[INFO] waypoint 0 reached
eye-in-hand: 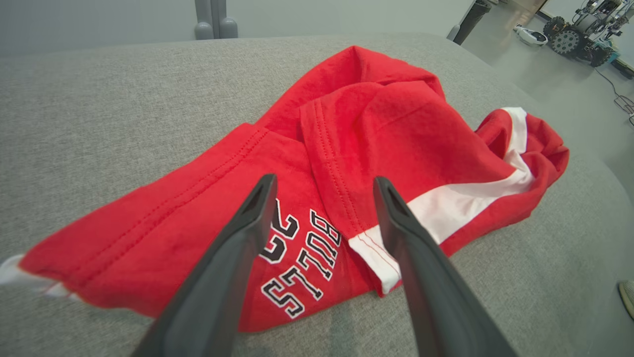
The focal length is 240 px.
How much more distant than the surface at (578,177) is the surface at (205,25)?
21.9 cm.
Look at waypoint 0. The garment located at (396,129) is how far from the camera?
16.8 cm.
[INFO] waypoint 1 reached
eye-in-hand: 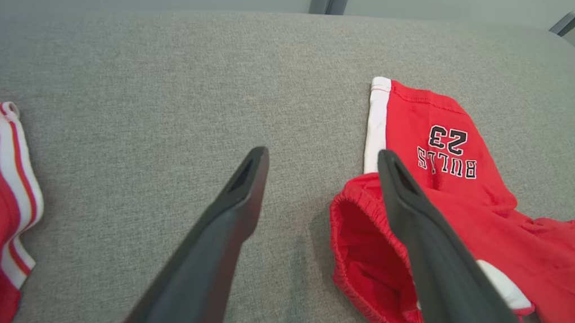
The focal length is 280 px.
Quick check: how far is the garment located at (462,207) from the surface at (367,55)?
19.9 cm.
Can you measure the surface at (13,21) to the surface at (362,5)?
65.6 cm.
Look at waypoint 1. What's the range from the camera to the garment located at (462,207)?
19.8 cm.
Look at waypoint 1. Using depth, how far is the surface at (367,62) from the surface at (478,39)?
22.9 cm.
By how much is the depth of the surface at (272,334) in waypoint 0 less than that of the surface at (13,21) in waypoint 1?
14.5 cm.
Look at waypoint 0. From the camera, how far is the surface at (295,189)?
14.6 cm.
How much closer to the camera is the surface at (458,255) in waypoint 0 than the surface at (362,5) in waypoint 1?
48.1 cm.
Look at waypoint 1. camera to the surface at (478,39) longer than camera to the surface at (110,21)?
Yes.
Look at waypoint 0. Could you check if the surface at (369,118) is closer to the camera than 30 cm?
Yes.
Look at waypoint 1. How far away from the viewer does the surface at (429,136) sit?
25.5 cm.
